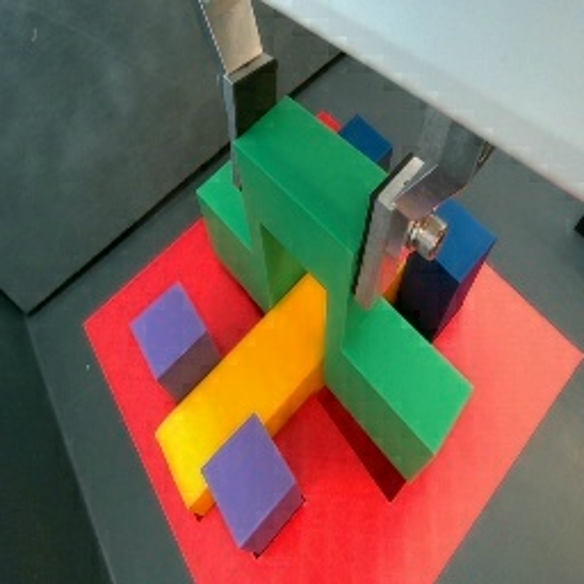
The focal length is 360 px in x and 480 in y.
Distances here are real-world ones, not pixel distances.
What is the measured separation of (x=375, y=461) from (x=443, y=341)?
70 mm

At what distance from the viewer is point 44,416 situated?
10.82 inches

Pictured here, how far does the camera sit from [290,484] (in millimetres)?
144

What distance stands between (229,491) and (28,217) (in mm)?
282

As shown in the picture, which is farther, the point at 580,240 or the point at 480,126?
the point at 580,240

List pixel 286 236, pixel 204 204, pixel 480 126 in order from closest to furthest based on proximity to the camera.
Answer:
pixel 480 126 < pixel 286 236 < pixel 204 204

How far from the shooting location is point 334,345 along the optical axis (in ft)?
0.575

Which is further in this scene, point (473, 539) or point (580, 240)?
point (580, 240)

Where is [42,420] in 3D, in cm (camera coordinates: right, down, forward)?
(-18.6, 7.3, 27.1)

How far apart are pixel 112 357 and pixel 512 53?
0.246m

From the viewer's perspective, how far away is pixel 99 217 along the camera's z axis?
0.332 metres

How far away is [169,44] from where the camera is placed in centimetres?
33.7

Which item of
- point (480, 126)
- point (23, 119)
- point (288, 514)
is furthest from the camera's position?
point (23, 119)

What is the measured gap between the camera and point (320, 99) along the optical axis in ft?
1.298

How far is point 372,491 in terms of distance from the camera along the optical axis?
19.4 cm

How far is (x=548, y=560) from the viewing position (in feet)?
0.718

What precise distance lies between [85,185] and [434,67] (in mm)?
336

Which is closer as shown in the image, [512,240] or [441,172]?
[441,172]

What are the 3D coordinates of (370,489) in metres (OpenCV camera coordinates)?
(0.047, 0.080, 0.194)

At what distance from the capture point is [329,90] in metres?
0.401

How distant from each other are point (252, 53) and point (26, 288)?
0.284m

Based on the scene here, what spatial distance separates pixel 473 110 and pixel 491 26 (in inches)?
0.42

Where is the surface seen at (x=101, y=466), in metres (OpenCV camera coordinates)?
(-0.138, 0.097, 0.266)
